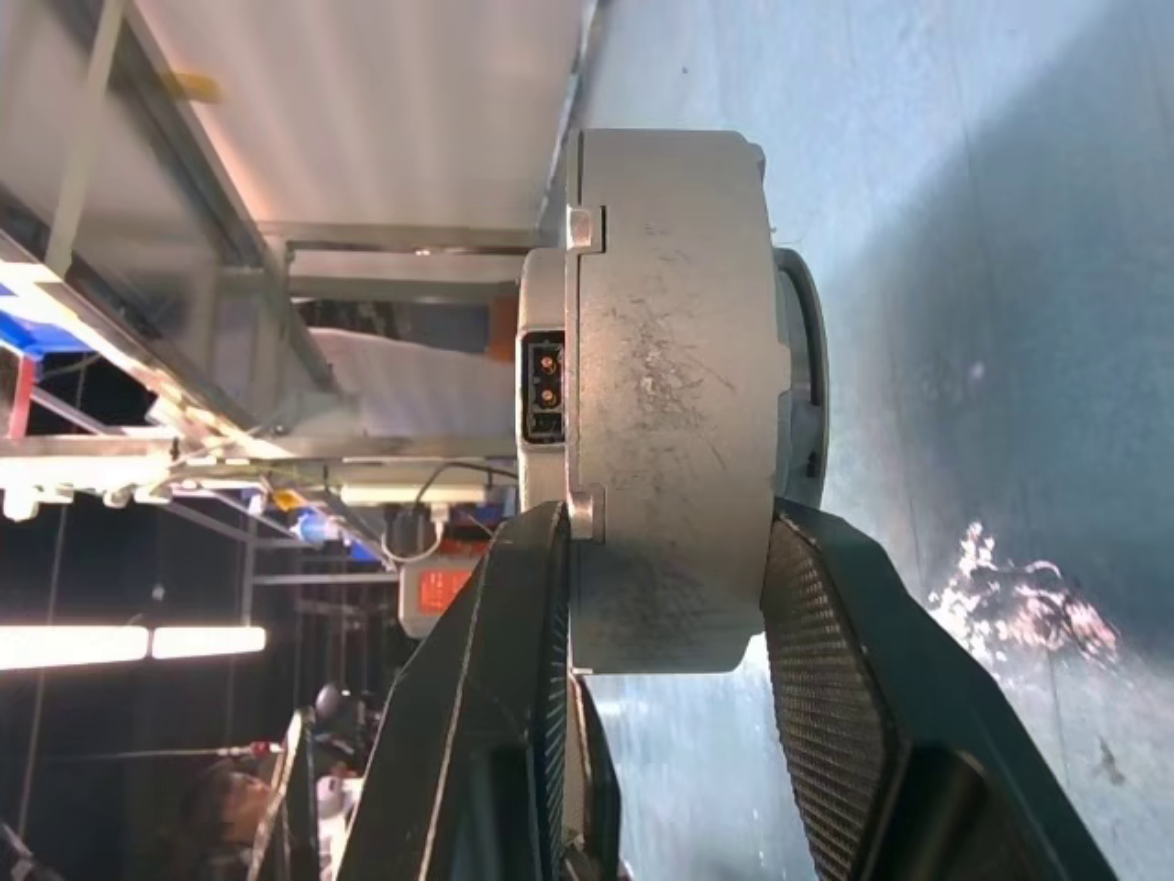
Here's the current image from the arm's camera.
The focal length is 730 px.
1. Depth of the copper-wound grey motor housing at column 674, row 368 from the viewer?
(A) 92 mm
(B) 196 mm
(A)
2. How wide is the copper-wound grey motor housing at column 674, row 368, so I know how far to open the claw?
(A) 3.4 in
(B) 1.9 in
(B)
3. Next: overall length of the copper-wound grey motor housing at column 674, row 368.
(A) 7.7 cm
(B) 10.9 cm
(A)
